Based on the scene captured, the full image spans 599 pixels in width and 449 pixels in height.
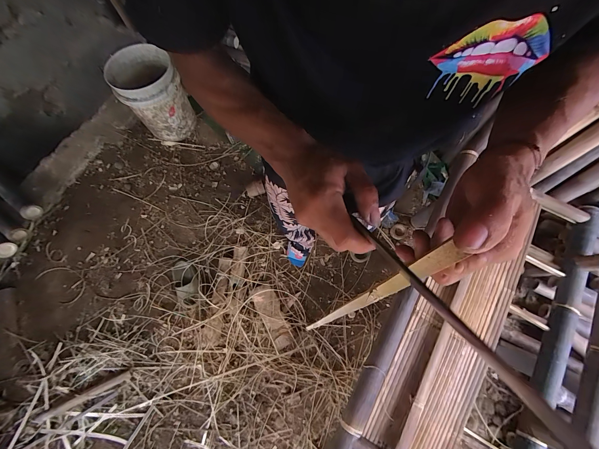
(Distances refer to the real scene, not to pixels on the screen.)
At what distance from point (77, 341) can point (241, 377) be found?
733mm

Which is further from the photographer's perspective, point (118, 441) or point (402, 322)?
point (118, 441)

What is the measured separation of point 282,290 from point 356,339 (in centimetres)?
40.2

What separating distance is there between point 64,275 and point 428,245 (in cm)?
156.7

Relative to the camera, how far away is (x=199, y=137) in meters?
1.50

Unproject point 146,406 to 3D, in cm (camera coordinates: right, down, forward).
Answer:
(-64.2, 76.3, 109.7)

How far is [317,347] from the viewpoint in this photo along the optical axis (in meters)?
1.18

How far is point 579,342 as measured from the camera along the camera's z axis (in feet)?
2.99

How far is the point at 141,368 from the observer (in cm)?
112.3

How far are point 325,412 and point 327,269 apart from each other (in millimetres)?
609

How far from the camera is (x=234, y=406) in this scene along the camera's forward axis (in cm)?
109.4

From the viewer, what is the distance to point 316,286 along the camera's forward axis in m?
1.26

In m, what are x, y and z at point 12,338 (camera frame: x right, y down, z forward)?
(-1.236, 0.490, 1.124)

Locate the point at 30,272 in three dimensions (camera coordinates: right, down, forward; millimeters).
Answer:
(-1258, 223, 1220)

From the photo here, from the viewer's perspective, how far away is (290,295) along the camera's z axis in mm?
1241

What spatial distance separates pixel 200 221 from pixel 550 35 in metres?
1.36

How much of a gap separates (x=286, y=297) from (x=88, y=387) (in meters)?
0.89

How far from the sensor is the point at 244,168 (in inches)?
56.69

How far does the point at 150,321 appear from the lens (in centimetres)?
119.6

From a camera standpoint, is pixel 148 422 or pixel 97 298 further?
pixel 97 298
